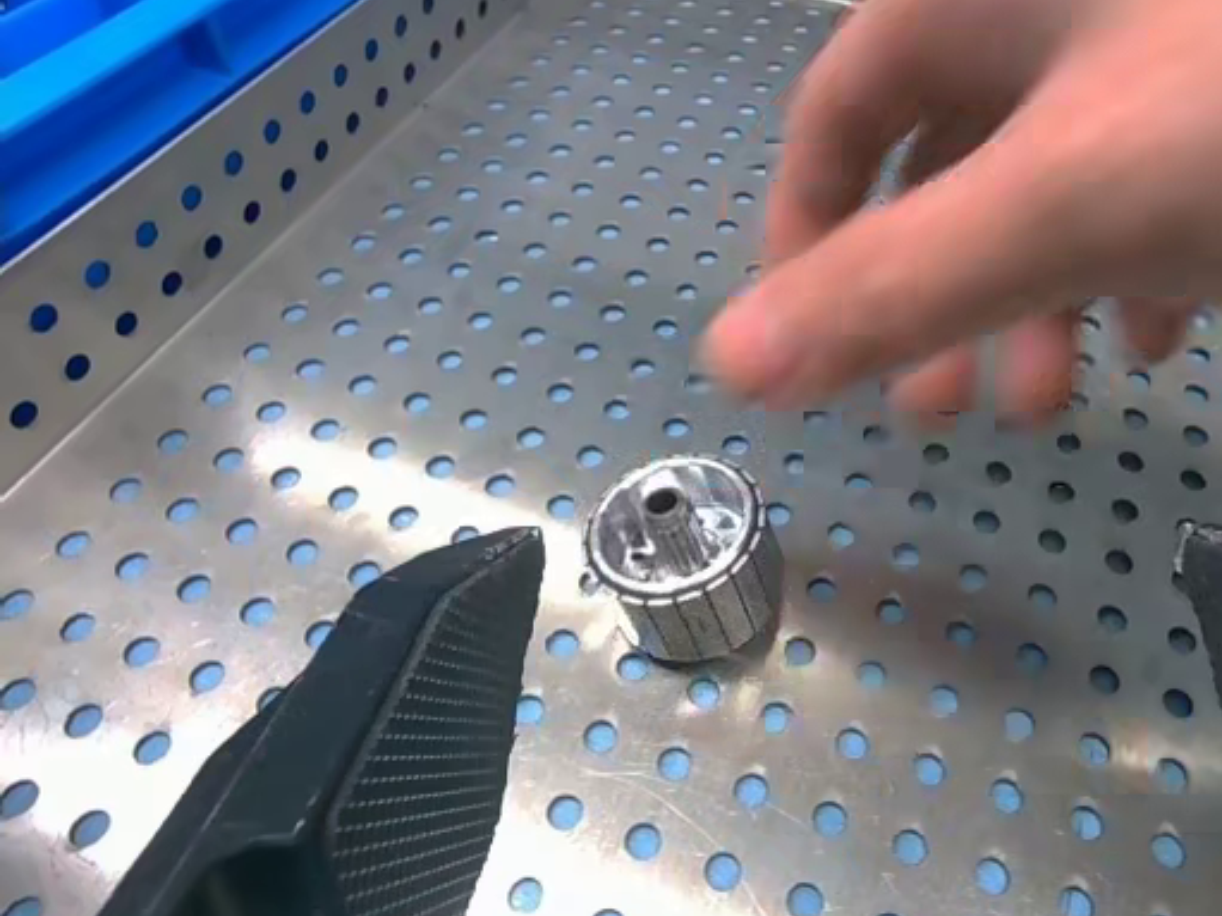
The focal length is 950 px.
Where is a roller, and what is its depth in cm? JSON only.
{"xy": [685, 556], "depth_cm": 18.4}
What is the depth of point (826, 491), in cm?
23.3
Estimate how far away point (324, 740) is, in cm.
6.2
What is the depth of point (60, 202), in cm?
21.6
